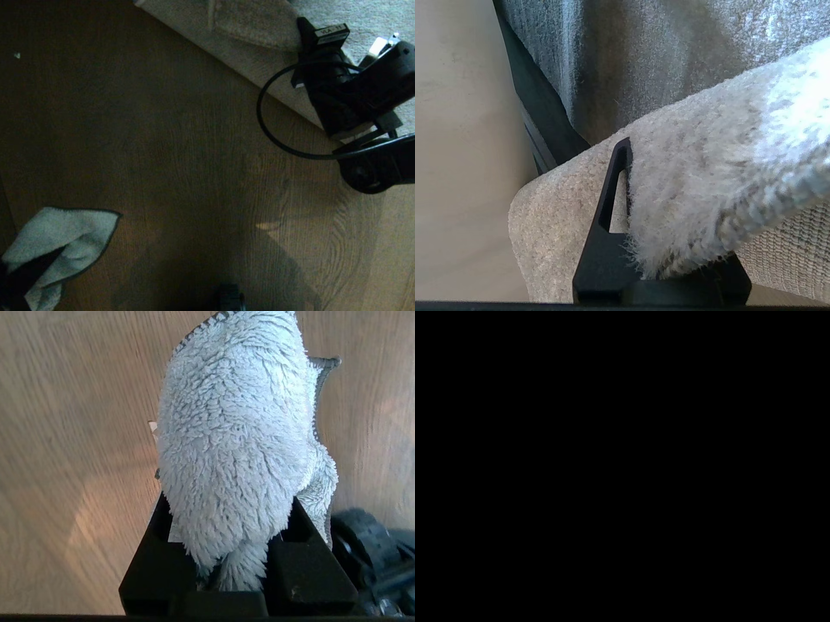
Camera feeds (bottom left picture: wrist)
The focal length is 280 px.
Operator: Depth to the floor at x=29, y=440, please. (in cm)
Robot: 33 cm
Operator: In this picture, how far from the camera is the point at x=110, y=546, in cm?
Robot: 44 cm
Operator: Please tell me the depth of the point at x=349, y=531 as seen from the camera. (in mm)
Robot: 459 mm
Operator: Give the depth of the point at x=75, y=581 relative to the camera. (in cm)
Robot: 44 cm
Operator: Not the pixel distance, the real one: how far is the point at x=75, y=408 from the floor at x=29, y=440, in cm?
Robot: 7 cm
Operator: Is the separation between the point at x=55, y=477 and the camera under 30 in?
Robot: Yep
